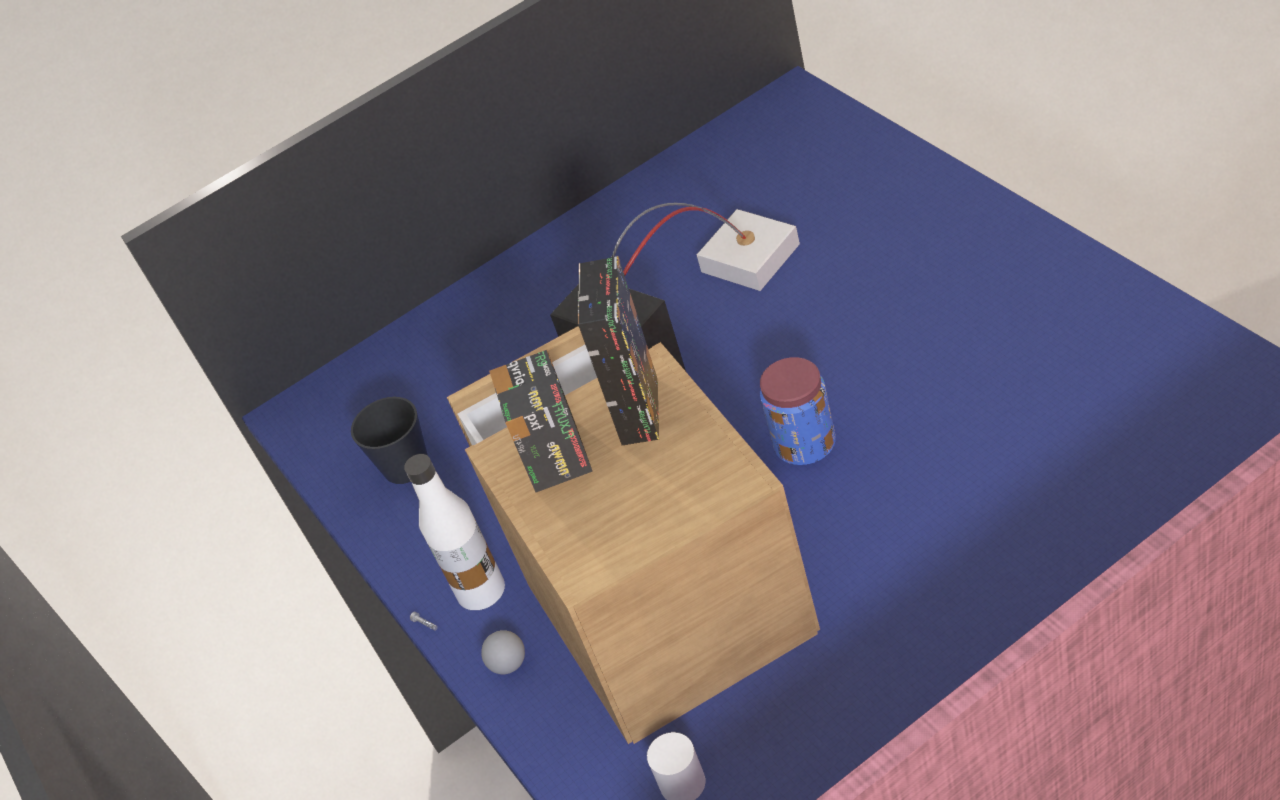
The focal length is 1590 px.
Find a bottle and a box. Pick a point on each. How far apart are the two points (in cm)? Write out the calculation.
Bottle: pixel (454, 538), depth ≈ 178.5 cm
Box: pixel (618, 350), depth ≈ 155.9 cm
Difference across the image ≈ 27.6 cm
Depth difference = 178.5 - 155.9 = 22.6 cm
Straight-line distance = sqrt(difference across the image^2 + depth difference^2) = sqrt(27.6^2 + 22.6^2) = 35.7 cm
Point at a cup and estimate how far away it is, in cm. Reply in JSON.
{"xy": [389, 436], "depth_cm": 207.0}
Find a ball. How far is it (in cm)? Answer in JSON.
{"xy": [503, 652], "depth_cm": 177.2}
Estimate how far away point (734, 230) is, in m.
2.130
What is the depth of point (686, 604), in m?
1.606
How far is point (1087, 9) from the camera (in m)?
3.870
